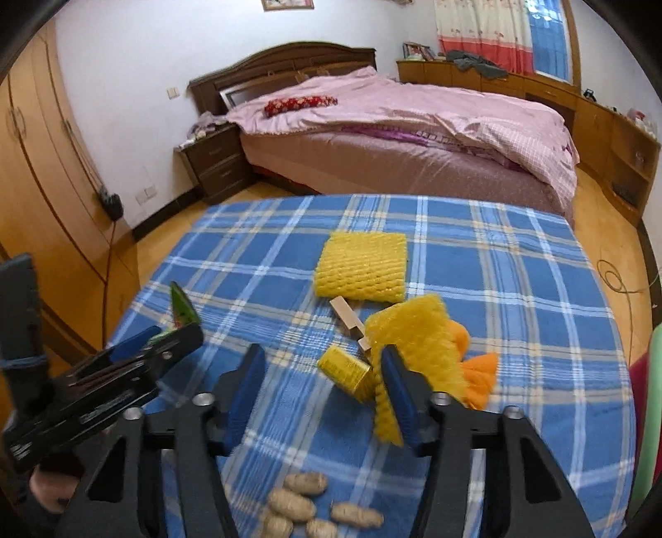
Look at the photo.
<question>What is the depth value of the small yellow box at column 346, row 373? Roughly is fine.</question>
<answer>0.13 m</answer>
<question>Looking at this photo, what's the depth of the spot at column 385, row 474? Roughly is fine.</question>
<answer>0.12 m</answer>
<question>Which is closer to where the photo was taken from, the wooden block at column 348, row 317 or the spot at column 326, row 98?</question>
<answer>The wooden block at column 348, row 317</answer>
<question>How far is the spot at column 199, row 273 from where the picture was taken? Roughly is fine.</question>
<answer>0.28 m</answer>
